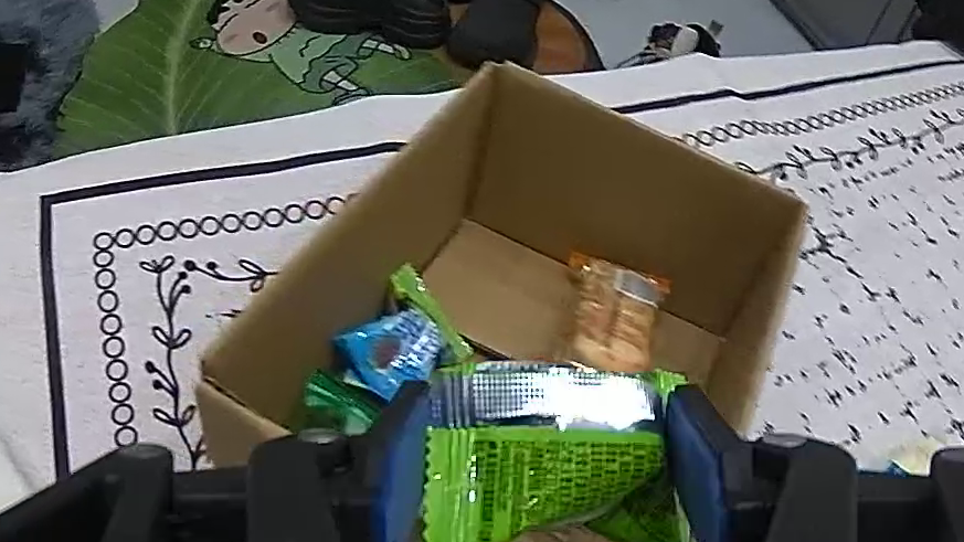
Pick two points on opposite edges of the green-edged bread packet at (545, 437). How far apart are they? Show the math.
Physical size ≈ 2.8 cm
Edge pixels: (542, 526), (548, 363)
Apparent size = √((548 - 542)² + (526 - 363)²) = 163 px
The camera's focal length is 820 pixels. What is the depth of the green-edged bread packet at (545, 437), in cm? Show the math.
Distance from the camera = focal length · physical size / apparent size = 820 · 2.8 / 163 = 14.1 cm
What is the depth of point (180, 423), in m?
0.292
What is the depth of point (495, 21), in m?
1.191
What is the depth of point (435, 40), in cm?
117.3
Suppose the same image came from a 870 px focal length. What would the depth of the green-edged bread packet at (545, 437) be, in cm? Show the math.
Distance from the camera = focal length · physical size / apparent size = 870 · 2.8 / 163 = 14.9 cm
